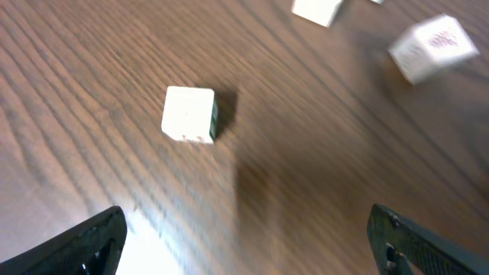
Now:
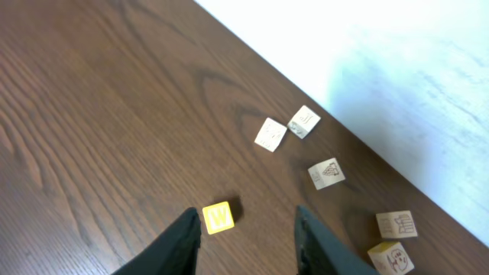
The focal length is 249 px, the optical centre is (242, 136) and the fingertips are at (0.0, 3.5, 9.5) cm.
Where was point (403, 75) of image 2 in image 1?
out of view
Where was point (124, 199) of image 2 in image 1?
[90, 111]
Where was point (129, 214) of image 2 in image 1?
[97, 133]
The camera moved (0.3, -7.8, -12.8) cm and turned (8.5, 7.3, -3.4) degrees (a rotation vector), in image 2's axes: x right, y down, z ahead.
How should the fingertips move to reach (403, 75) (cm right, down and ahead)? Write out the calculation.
In image 1: out of view, so can't triangulate
Depth by eye ≈ 25.3 cm
Right of the camera ≈ 16.6 cm
Down from the camera ≈ -6.3 cm
From the fingertips = (right, down, depth) − fingertips = (16.6, -6.3, 25.3) − (0.0, 3.5, 9.5) = (16.6, -9.8, 15.8) cm
Between the fingers? no
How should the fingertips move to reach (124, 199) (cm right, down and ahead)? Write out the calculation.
In image 1: (90, 111)
Lens distortion: small
With the camera's turn undone = (90, 111) rotated by (-8.5, -7.3, 3.4) degrees = (45, 137)
Shift in x = 45 − 124 = -79 px
Pixels from centre = 45 − 242 = -197 px
Depth = (focal length × move right − pixels from centre × move ahead) / shift = (249 × 0.3 − (-197) × (-12.8)) / (-79) = (74.7 − 2521.6) / (-79) = -2446.9 / (-79) = 31.0 cm
Right of the camera ≈ -14.7 cm
Down from the camera ≈ 8.0 cm
From the fingertips = (right, down, depth) − fingertips = (-14.7, 8.0, 31.0) − (0.0, 3.5, 9.5) = (-14.7, 4.5, 21.5) cm
Between the fingers? no
